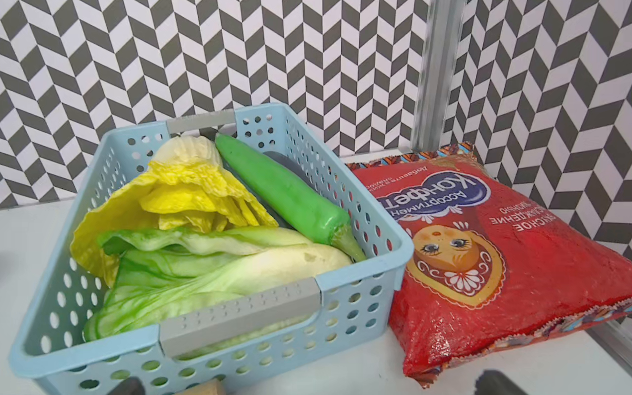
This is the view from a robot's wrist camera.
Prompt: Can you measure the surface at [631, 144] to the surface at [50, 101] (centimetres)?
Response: 60.3 centimetres

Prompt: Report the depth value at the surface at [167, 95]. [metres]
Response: 0.429 metres

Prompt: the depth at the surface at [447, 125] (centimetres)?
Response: 54.4 centimetres

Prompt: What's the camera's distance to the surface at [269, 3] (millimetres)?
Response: 409 millimetres

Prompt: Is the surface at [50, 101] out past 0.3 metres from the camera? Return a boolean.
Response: true

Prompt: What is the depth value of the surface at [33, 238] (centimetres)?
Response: 37.0 centimetres

